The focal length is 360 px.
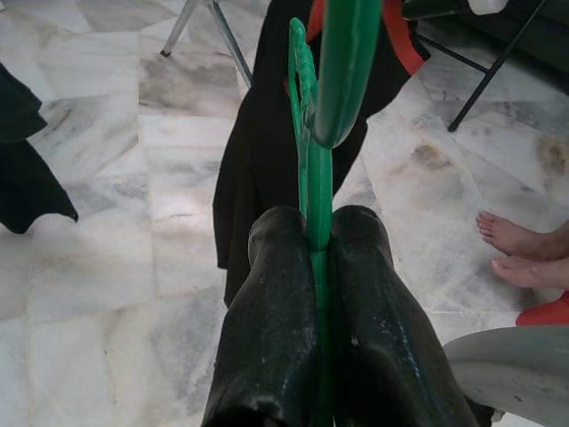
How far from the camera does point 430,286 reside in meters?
0.88

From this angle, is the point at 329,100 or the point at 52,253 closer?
the point at 329,100

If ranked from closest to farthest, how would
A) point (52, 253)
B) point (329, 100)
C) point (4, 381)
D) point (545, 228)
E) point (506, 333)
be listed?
point (329, 100) < point (506, 333) < point (4, 381) < point (52, 253) < point (545, 228)

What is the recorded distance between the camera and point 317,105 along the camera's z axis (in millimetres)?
64

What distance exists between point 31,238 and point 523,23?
54.77 inches

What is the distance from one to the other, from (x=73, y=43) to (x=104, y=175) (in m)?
0.56

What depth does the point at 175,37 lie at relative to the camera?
1065 mm

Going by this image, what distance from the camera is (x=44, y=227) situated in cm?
83.9

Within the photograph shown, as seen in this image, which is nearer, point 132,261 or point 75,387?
point 75,387

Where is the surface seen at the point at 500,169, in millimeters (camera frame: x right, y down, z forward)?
(655, -137, 1082)

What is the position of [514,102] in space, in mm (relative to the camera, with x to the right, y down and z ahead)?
(797, -390, 1233)

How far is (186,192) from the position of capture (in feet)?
3.03

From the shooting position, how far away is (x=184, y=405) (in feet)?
2.29

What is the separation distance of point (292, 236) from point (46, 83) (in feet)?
4.20

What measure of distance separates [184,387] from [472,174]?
0.96 meters

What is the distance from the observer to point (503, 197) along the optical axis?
103.7 centimetres

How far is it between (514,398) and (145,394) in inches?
25.27

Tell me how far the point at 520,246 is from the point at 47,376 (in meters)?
1.11

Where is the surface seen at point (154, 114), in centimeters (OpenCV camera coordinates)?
(-38.7, -29.3, 103.8)

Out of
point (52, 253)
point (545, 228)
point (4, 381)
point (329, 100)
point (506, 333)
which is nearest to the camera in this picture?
point (329, 100)

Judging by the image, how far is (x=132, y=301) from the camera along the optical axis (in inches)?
30.63

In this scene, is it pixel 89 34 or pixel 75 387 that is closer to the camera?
pixel 75 387

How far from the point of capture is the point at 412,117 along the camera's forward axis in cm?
114.1
